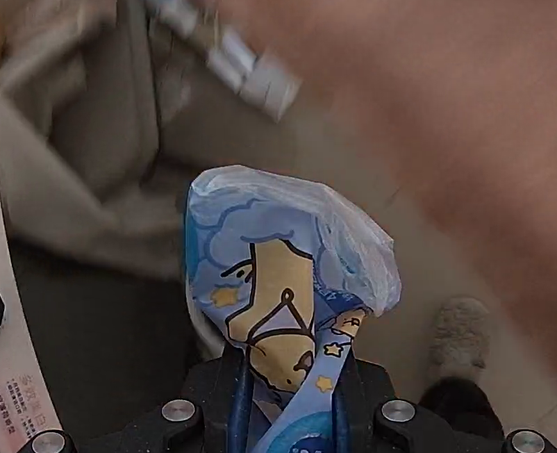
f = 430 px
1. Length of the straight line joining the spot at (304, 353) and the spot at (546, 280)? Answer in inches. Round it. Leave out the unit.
5
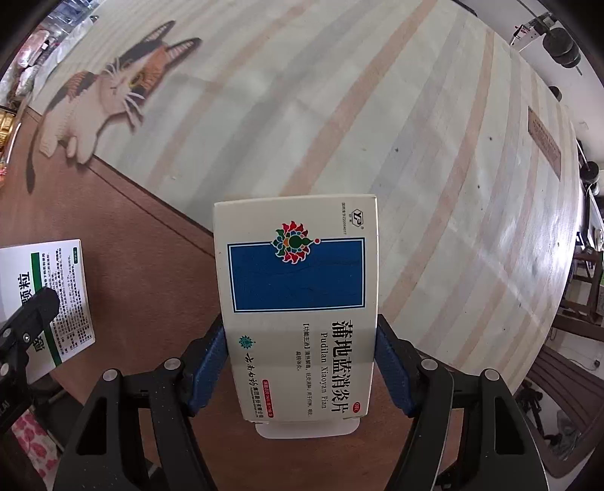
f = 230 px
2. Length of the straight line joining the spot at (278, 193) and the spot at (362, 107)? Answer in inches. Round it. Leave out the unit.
3
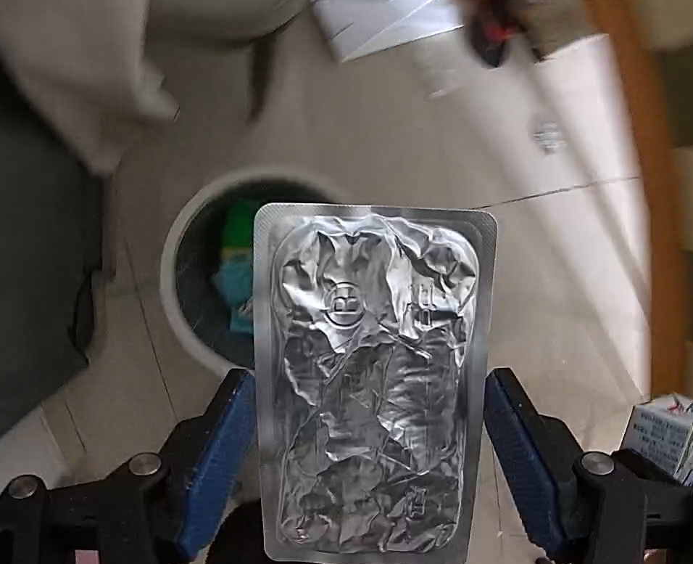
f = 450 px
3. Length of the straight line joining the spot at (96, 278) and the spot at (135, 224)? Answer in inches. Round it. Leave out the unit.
4
